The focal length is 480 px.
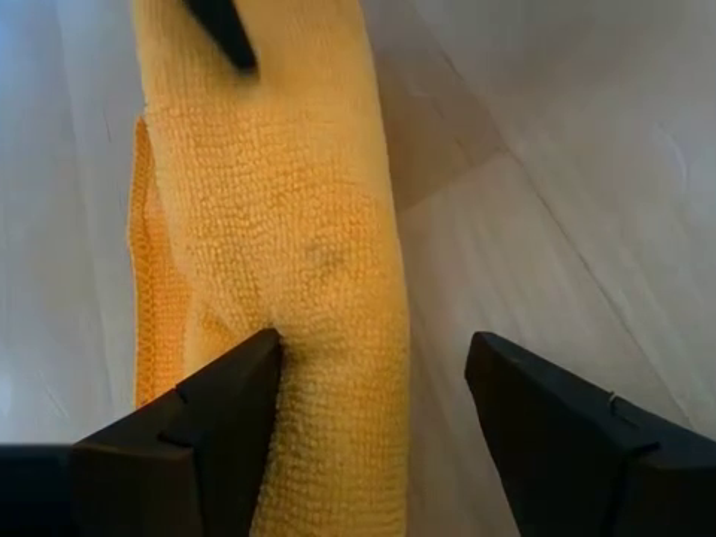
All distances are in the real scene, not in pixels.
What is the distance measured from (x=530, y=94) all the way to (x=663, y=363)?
0.066 m

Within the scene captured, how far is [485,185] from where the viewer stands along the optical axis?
11.6cm

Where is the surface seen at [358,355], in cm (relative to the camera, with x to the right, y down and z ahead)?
(0.0, 1.8, 9.8)

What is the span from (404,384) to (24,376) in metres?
0.140

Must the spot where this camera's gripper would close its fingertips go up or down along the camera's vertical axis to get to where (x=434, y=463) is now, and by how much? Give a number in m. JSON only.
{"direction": "down", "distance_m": 0.022}

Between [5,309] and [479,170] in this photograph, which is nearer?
[479,170]

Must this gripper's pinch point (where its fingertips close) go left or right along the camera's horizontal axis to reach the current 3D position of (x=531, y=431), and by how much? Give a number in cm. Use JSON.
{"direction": "right", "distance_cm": 2.3}

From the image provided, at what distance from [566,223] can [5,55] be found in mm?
267

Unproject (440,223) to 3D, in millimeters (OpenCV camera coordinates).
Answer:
(20, -11, 118)

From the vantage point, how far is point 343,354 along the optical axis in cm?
9.8

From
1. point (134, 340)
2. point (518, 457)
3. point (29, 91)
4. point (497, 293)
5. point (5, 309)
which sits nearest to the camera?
point (518, 457)

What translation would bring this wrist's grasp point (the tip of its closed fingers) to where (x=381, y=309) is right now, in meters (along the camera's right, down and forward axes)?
(-0.001, -0.012, -0.008)

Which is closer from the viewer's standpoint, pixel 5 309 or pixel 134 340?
pixel 134 340

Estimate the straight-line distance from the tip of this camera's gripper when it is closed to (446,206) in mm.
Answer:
40

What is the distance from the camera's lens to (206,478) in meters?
0.057

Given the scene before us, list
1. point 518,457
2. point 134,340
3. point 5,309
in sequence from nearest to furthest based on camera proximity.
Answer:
point 518,457
point 134,340
point 5,309

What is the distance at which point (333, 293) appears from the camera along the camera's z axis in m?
0.101

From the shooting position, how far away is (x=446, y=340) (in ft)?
0.360

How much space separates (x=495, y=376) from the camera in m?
0.092

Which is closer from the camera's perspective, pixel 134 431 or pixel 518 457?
pixel 134 431

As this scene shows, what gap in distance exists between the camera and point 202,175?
0.111 metres

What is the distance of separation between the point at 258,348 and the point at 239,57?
0.224ft

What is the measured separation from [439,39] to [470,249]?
60 millimetres

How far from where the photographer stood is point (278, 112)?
0.364 feet

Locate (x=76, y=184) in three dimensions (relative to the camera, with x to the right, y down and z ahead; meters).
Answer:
(-0.108, -0.032, 0.180)

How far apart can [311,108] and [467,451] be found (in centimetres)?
8.3

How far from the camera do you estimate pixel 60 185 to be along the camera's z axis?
0.183 metres
